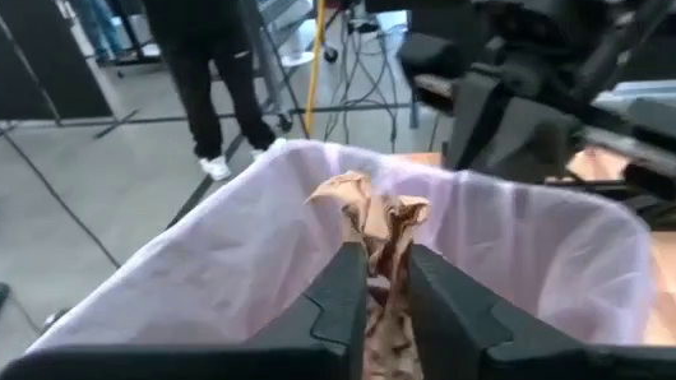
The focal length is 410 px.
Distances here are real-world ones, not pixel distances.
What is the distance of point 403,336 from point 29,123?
4.180m

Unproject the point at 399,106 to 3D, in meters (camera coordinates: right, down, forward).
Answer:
(0.380, -0.509, 2.513)

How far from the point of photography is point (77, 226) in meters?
2.148

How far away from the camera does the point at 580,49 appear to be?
0.684 feet

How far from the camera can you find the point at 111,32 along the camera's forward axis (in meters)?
3.783

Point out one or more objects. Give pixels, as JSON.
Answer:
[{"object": "paper wad", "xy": [370, 222]}]

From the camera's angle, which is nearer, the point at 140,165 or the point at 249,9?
the point at 249,9

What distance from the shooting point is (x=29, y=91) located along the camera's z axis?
2.898 m

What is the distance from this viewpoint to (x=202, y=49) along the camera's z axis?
1902 millimetres

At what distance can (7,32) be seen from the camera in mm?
2655

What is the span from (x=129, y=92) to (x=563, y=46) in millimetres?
4054

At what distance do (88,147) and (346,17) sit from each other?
2.708 m

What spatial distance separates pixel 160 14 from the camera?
1.789 metres

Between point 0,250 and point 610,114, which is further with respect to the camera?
point 0,250

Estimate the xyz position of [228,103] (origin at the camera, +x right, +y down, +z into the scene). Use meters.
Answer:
(-0.785, -0.622, 3.025)

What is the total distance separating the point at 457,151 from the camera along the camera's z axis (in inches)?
9.21

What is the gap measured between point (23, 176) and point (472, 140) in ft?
10.700
